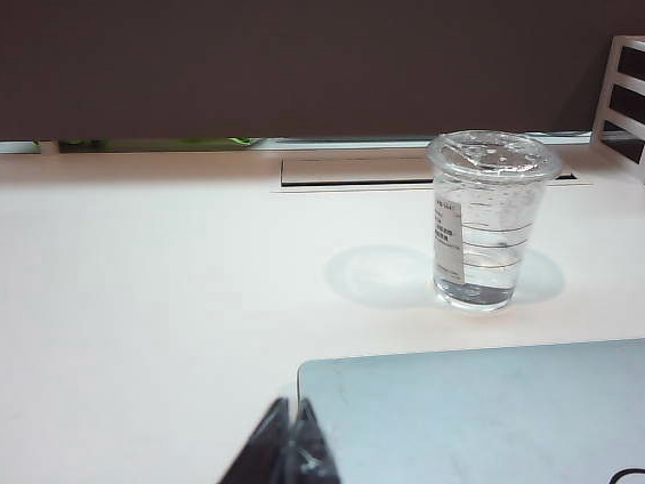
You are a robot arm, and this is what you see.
Q1. What's the approach-axis offset to the cup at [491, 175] from the fingertips (m)?
A1. 0.250

Q2. Quick one: lateral offset from the jaws to the cup (m)?
A2. 0.105 right

